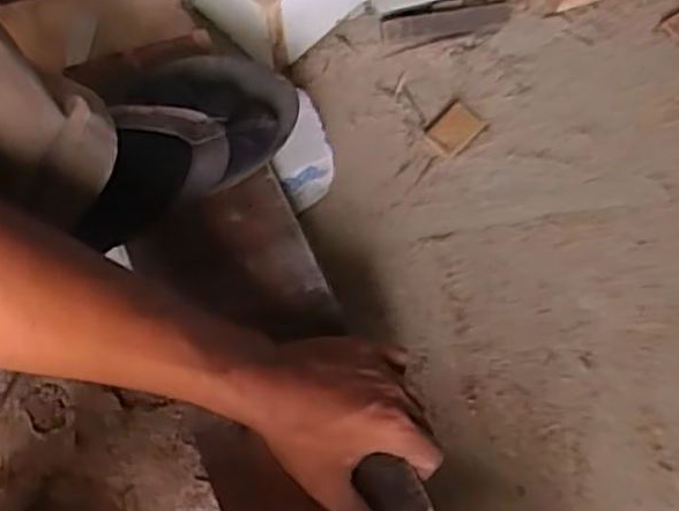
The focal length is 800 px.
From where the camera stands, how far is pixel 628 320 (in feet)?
2.165

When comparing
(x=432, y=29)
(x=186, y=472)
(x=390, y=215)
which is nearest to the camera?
(x=186, y=472)

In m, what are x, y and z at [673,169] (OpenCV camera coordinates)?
(0.292, -0.075, 0.743)

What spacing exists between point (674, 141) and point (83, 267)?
588 mm

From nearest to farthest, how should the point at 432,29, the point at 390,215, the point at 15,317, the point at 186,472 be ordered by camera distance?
the point at 15,317
the point at 186,472
the point at 390,215
the point at 432,29

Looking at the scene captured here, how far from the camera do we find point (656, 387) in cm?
63.8

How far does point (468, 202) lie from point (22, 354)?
1.457 ft

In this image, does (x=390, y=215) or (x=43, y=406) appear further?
(x=390, y=215)

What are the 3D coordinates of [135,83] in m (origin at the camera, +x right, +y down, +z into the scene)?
(-0.153, -0.128, 0.593)

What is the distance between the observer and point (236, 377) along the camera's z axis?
0.439 m

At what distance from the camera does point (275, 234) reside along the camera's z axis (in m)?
0.558

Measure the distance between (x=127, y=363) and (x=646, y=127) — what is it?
0.563 meters

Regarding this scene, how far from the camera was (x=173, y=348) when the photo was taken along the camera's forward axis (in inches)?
15.73

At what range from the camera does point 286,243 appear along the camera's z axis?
554 millimetres

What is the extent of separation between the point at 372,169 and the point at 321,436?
308mm

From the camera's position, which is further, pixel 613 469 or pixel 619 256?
pixel 619 256

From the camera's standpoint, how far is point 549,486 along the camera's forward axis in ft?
1.943

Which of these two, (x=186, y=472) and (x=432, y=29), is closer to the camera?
(x=186, y=472)

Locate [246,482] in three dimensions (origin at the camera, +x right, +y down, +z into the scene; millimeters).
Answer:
(-56, 135, 472)

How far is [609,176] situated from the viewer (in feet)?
2.402

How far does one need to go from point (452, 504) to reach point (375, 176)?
0.279m

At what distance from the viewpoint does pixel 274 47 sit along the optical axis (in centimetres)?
69.5

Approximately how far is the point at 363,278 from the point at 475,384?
0.120m
